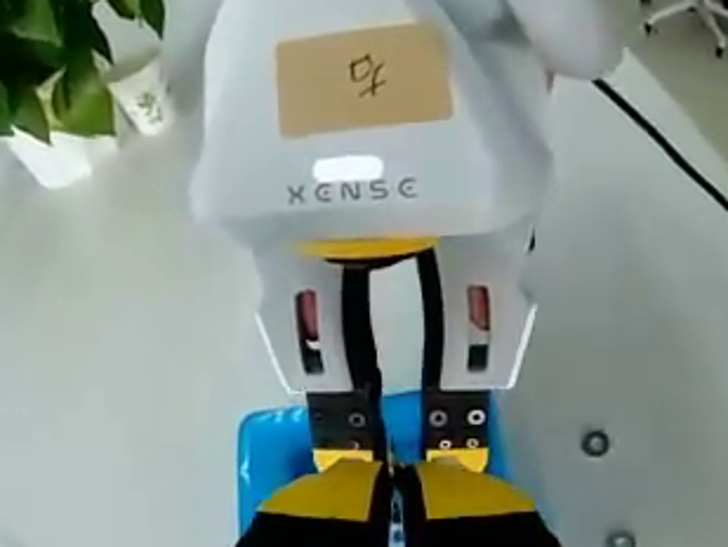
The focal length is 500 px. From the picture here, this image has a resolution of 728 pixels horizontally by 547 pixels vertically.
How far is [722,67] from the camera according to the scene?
59.13 inches

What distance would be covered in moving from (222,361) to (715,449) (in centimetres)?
30.7

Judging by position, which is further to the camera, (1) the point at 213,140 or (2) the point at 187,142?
(2) the point at 187,142

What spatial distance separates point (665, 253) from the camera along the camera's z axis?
29.4 cm

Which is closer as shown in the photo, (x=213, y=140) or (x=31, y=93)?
(x=213, y=140)

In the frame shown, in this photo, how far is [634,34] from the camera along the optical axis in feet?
5.648

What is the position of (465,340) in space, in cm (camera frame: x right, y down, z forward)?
(3.0, 2.1, 14.8)

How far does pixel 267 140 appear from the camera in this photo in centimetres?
7.3

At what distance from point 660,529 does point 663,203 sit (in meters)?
0.230

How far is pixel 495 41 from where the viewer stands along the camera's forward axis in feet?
0.266

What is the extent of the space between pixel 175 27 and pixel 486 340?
0.785 metres

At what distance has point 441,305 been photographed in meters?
0.147

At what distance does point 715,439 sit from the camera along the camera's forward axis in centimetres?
21.7

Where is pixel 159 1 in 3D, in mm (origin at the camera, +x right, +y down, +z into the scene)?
(-221, -281, 436)

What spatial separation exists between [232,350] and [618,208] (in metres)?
0.288

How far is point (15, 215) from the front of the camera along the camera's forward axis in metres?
0.485

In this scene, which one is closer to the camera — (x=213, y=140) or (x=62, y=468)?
(x=213, y=140)

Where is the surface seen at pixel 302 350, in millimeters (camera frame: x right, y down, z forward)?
(-20, 25, 157)

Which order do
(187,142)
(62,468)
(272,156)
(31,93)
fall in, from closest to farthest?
1. (272,156)
2. (62,468)
3. (31,93)
4. (187,142)

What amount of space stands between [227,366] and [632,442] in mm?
250

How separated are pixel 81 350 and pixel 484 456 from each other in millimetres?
326

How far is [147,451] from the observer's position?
0.287m

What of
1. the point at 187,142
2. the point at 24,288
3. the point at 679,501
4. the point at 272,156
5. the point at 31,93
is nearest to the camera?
the point at 272,156
